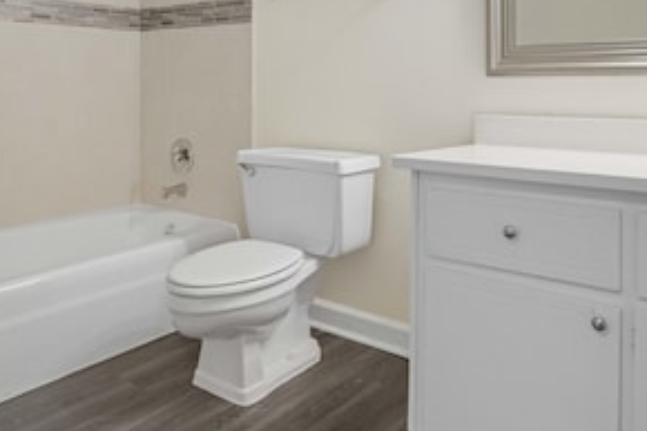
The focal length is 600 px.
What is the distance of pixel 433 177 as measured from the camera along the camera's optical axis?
5.14 feet

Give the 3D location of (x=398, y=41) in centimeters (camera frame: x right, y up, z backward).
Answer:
(28, 65, -216)

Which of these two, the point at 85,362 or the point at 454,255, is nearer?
the point at 454,255

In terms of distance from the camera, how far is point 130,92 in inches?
121

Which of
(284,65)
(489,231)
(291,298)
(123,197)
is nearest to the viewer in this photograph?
(489,231)

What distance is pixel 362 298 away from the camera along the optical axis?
2442 mm

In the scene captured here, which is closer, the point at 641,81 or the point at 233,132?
the point at 641,81

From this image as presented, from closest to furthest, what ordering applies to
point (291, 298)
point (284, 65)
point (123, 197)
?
point (291, 298) < point (284, 65) < point (123, 197)

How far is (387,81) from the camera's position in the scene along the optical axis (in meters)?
2.21

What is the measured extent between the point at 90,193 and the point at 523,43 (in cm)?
216

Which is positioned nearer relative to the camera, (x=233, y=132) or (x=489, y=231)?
(x=489, y=231)

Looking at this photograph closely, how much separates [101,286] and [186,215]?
78cm

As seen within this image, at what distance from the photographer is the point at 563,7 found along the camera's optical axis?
1773 mm

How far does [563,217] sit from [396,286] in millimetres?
1031

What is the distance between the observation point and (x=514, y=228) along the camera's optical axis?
1.44 meters

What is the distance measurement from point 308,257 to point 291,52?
2.87 feet

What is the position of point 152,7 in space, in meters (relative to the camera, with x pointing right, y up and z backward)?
(-0.88, 1.08, -2.98)

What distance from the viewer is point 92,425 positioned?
1.91 meters

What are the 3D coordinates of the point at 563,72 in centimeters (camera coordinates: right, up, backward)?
(74, 45, -181)

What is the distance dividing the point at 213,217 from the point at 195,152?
0.33 m

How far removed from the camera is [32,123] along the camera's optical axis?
8.93 feet

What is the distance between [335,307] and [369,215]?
0.46 m

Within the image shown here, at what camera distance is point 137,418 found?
6.37ft
